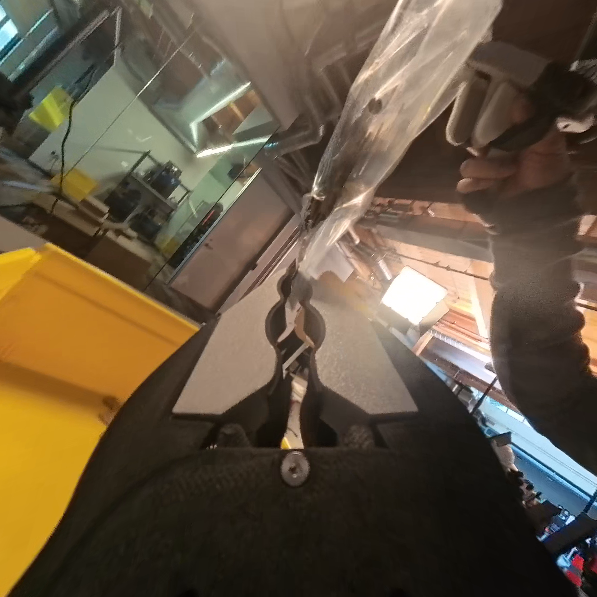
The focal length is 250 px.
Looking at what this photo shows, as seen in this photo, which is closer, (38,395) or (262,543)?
(262,543)

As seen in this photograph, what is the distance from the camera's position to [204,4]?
206.9 cm

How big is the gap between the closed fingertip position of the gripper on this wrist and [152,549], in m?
0.127

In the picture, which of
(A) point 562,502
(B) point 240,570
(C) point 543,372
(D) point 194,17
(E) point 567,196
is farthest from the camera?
(A) point 562,502

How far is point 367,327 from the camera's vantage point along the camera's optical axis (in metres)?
0.093

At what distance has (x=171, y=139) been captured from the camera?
169.33 inches

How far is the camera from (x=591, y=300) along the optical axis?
2.214 m

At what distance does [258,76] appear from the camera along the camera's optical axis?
243.8 centimetres

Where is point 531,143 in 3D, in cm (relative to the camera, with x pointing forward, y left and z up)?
(21.3, -19.8, 13.2)

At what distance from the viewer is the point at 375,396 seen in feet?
0.225

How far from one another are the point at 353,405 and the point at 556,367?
1.256 feet

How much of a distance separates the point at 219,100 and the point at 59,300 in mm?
4747

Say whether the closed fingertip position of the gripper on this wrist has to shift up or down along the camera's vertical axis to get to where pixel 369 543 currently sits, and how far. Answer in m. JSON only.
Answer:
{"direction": "down", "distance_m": 0.055}

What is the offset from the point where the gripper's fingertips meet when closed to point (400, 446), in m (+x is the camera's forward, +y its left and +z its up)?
(-0.095, -0.023, -0.049)

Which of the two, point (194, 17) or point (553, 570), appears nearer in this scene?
point (553, 570)

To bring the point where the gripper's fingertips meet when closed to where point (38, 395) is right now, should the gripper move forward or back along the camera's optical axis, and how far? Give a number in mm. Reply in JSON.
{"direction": "forward", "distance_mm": 53}

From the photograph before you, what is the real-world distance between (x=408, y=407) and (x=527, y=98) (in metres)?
0.278

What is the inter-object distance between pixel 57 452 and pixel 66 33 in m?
0.744

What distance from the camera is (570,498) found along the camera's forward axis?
4.141m

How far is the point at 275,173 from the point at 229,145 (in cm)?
84.7

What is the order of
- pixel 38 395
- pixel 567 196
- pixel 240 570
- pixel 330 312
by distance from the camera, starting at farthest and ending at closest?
pixel 567 196, pixel 38 395, pixel 330 312, pixel 240 570

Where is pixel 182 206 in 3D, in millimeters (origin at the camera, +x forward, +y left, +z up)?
(4423, 2040, 1628)

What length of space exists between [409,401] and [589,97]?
29.4cm

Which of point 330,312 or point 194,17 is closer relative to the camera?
point 330,312

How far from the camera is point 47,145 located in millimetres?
3836

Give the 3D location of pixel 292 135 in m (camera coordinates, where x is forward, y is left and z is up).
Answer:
(3.055, 0.074, 1.986)

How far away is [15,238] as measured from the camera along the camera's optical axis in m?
0.408
